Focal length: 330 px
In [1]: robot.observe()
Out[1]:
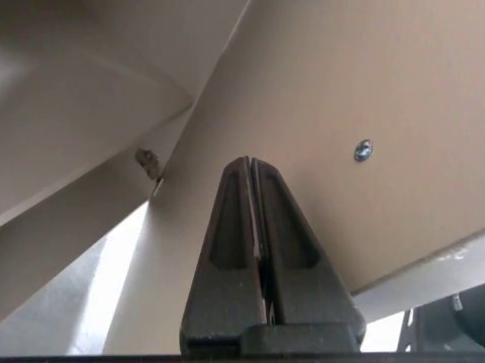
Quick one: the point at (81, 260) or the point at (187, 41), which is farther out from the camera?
The point at (81, 260) is further away.
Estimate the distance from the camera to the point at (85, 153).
It's 13.0 inches away.
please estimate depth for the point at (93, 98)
The depth is 14.9 inches.
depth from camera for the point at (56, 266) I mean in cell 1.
The point at (56, 266) sits about 20.3 inches away.
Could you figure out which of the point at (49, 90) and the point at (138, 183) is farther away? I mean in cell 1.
The point at (138, 183) is the farther one.
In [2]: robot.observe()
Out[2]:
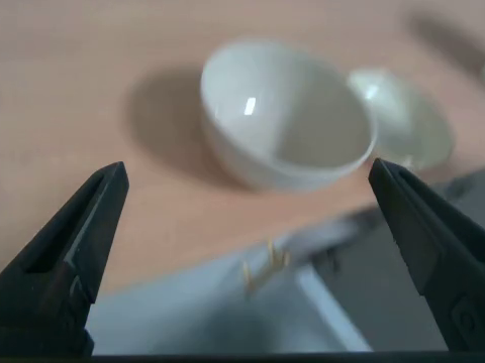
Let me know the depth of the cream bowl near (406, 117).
16.6 inches.
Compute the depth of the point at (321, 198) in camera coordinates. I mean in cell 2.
The camera is 11.7 inches from the point at (321, 198).
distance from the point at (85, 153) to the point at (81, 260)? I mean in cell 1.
Roughly 16.1 inches in a straight line.
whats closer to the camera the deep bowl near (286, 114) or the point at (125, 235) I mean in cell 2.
That would be the point at (125, 235).
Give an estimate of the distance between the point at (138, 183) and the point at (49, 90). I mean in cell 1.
The distance is about 12.0 inches.
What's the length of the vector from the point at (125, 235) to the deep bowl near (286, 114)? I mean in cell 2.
The distance is about 7.5 inches.
